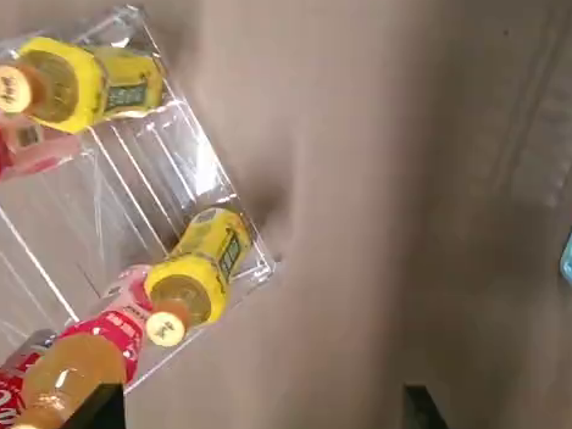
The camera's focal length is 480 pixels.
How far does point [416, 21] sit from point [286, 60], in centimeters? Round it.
13cm
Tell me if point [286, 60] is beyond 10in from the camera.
yep
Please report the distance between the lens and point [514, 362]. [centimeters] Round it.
57cm
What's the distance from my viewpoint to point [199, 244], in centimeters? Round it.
43cm
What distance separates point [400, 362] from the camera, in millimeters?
579mm
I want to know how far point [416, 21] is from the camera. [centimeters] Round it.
47cm
